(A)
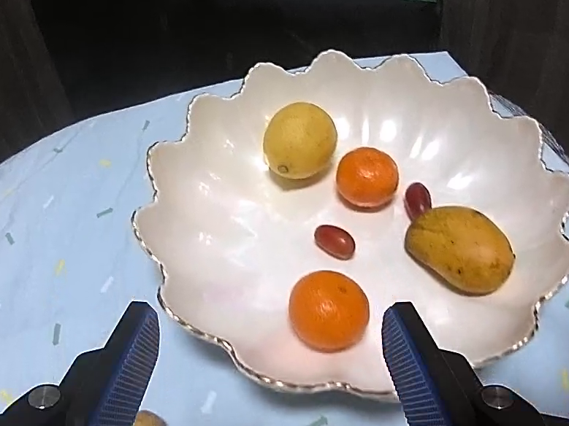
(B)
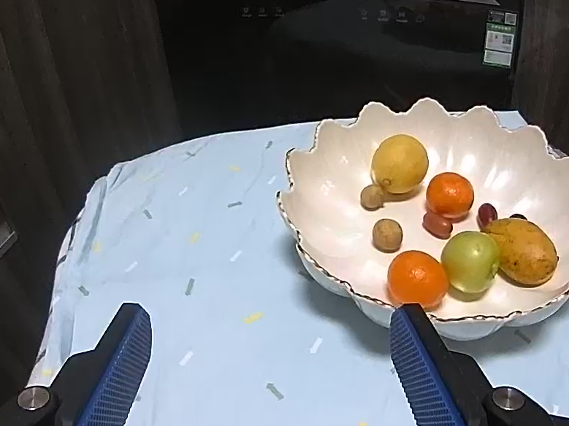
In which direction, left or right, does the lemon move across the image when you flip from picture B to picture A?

left

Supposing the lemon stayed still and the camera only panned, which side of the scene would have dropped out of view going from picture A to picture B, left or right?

right

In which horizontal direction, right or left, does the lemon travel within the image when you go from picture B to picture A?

left

